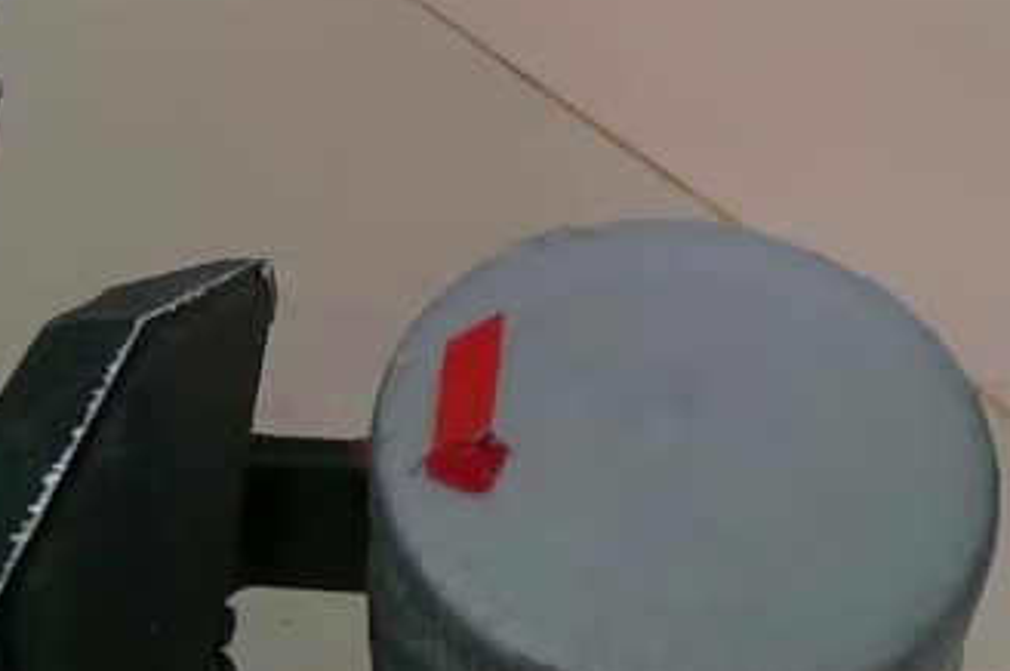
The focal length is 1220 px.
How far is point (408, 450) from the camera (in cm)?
7.6
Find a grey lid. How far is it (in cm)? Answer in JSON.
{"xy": [675, 472], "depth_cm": 7.5}
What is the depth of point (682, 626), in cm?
6.8
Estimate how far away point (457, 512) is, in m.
0.072
